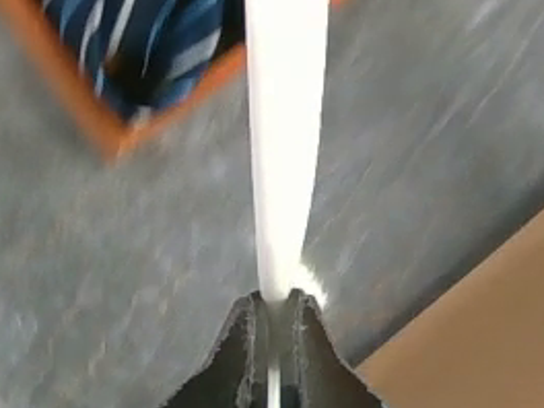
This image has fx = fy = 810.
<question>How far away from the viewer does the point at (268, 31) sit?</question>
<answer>11.9cm.</answer>
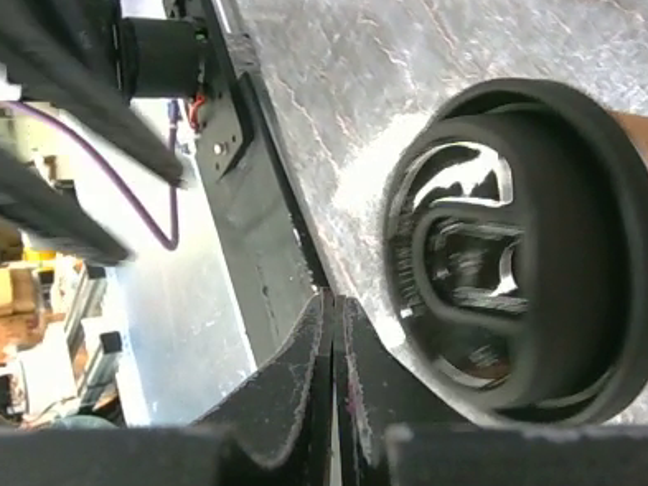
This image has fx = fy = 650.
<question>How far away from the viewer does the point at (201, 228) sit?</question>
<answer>58.4cm.</answer>
